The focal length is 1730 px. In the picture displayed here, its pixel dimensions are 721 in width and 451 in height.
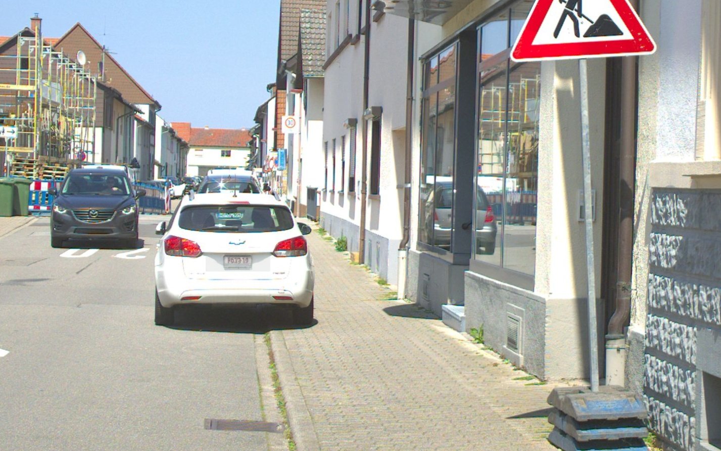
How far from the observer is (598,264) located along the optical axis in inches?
524

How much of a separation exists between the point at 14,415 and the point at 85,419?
1.66ft

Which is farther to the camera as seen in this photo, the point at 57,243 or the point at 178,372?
the point at 57,243

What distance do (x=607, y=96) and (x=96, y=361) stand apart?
525cm

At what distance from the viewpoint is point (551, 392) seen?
13.0 metres

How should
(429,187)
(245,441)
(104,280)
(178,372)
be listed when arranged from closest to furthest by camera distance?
1. (245,441)
2. (178,372)
3. (429,187)
4. (104,280)

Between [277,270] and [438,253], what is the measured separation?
4963 millimetres

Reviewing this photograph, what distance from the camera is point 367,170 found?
36.7 metres

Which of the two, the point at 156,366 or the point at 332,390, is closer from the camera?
the point at 332,390

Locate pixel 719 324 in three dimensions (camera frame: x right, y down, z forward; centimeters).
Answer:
(183, 50, 884)

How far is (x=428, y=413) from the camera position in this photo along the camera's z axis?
11.9 metres

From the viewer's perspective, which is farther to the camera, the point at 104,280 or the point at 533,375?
the point at 104,280

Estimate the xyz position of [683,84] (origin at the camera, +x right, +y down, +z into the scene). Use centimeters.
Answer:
(183, -79, 977)

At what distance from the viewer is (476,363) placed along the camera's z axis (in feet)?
49.7

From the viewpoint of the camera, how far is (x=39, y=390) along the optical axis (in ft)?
43.4

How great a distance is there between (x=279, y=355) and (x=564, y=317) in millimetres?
4346

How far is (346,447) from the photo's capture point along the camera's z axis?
34.5 ft

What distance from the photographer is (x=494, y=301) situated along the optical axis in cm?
1698

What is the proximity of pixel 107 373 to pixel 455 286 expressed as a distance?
6.55m

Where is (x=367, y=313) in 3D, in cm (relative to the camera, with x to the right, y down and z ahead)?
(8, 108, 2140)

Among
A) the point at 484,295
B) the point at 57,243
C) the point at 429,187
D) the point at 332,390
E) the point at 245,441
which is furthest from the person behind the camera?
the point at 57,243

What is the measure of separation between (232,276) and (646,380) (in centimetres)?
889

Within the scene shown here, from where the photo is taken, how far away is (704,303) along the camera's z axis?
911 centimetres
